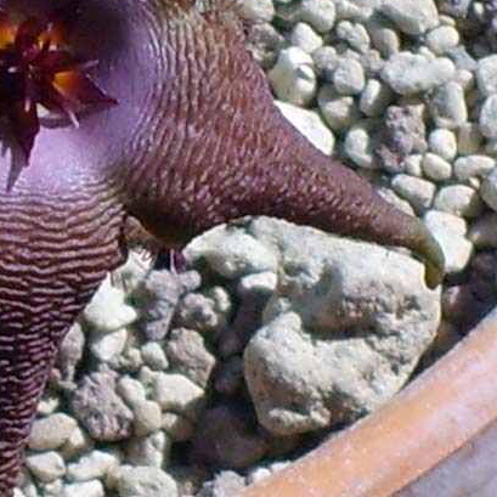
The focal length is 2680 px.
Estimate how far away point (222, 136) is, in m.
0.26
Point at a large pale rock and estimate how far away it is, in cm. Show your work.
Location: (334, 329)
Edges: (281, 431), (380, 247)
Size in pixels = sqrt((380 - 281)**2 + (431 - 247)**2) = 209 px
Actual size ~ 2.4 cm
Distance = focal length * actual size / size in pixels = 2680 * 2.4 / 209 = 30.8 cm
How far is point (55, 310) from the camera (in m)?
0.26
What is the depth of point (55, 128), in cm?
26.1
